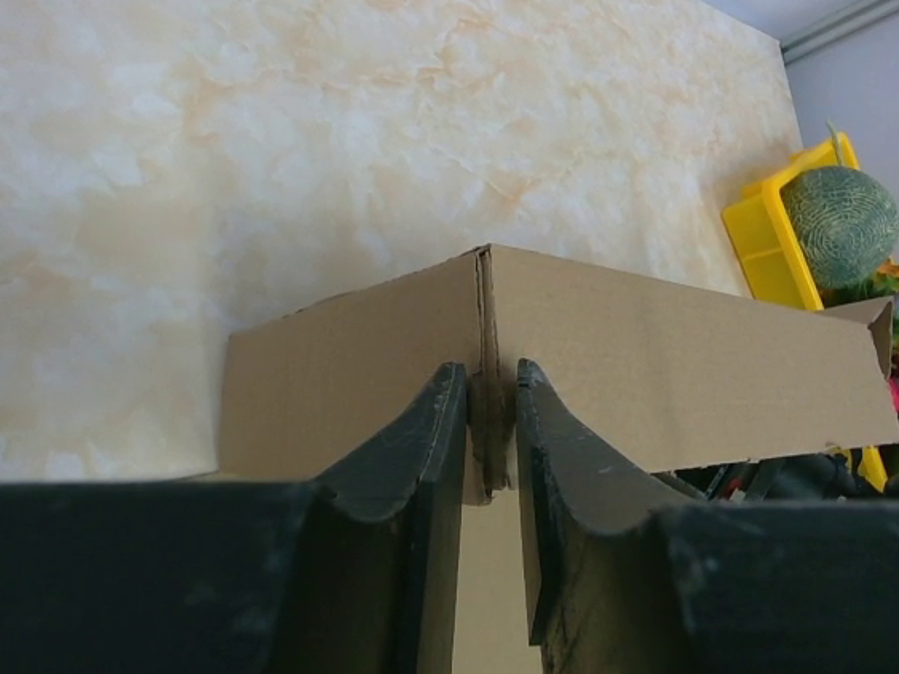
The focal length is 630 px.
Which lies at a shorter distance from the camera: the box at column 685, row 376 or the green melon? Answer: the box
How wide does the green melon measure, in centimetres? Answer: 8.8 cm
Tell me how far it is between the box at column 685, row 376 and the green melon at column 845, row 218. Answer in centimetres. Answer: 46.0 cm
